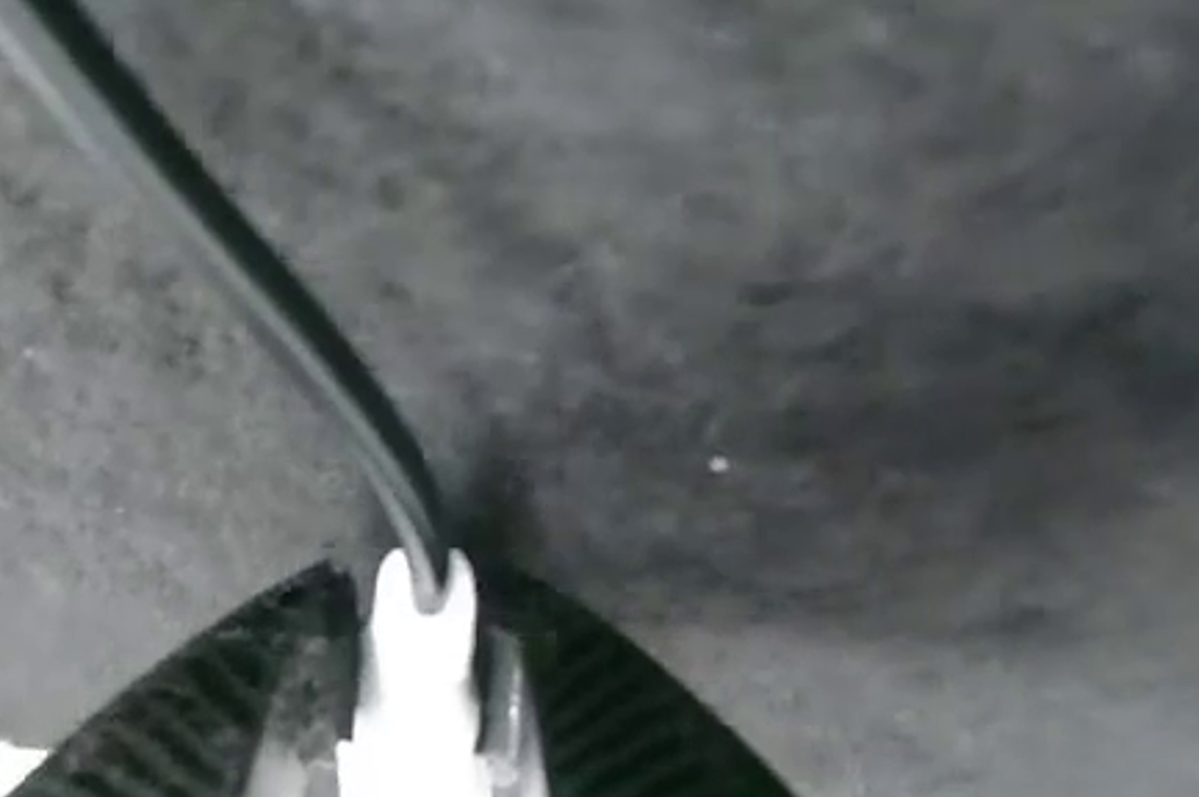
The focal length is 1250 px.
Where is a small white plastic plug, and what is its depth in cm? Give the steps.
Pixel: (416, 723)
Edge pixels: (355, 707), (477, 707)
Apparent size = 477 - 355 = 122 px
True size ≈ 1.2 cm
Distance from the camera = focal length · true size / apparent size = 1250 · 1.2 / 122 = 12.3 cm
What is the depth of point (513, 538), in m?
0.11
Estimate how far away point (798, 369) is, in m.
0.09
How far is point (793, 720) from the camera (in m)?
0.14
